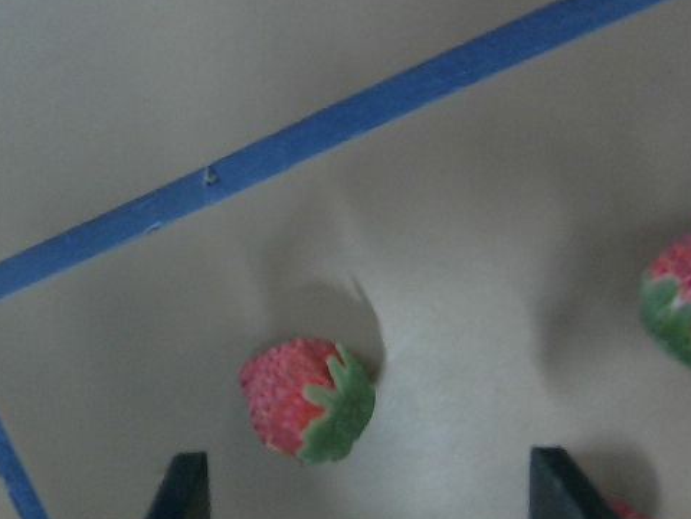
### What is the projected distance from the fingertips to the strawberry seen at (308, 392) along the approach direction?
Roughly 16 millimeters ahead of the tips.

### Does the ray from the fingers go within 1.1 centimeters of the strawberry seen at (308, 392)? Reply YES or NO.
NO.

